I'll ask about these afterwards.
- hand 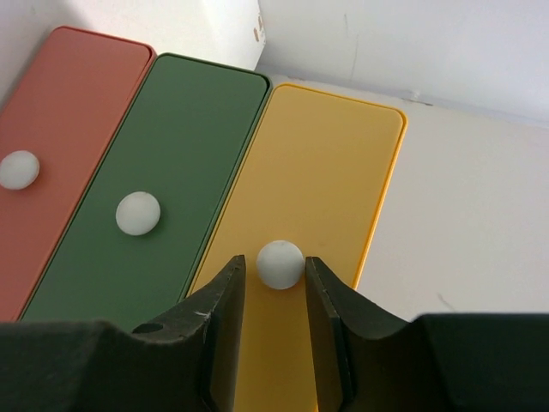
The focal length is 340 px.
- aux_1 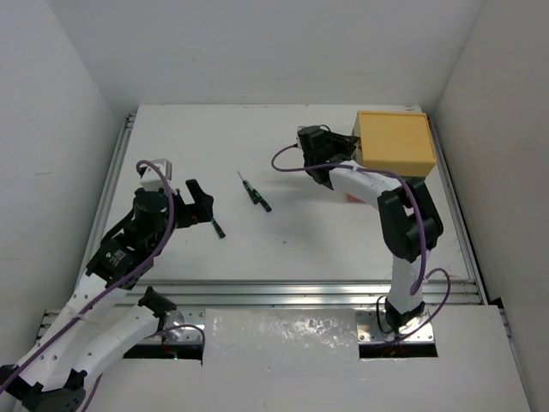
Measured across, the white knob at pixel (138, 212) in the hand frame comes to 2.1 cm.
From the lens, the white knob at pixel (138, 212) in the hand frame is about 15.7 cm away.
